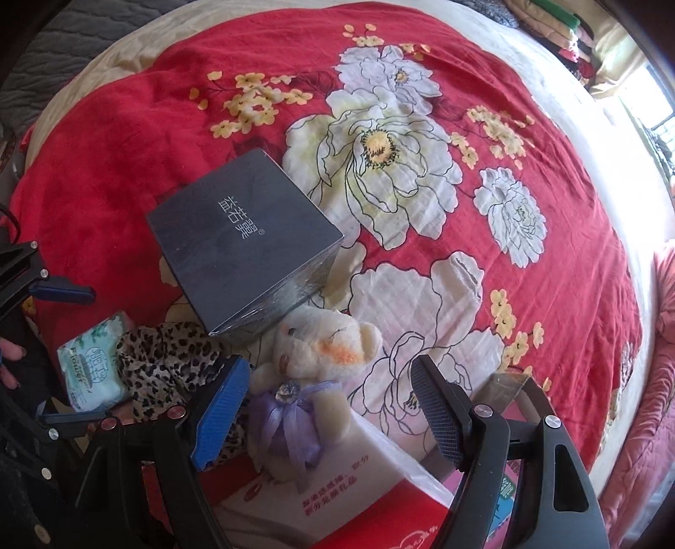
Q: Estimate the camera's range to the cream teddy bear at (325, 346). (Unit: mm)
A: Approx. 123 mm.
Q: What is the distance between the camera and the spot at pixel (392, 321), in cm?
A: Approx. 16.7 cm.
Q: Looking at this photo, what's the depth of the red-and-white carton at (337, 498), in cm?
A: Approx. 7.9 cm.
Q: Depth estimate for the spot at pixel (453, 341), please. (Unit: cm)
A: Approx. 16.8 cm.
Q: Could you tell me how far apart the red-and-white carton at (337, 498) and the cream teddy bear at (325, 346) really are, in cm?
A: Approx. 7.1 cm.
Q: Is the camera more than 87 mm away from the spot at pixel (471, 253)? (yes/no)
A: Yes.
